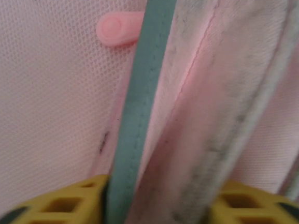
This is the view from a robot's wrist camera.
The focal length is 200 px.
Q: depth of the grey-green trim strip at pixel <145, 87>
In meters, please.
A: 0.066 meters
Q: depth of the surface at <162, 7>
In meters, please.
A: 0.065 meters
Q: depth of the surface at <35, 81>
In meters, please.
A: 0.089 meters
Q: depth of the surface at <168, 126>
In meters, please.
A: 0.079 meters
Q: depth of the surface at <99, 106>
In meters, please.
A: 0.089 meters
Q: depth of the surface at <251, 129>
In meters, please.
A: 0.065 meters
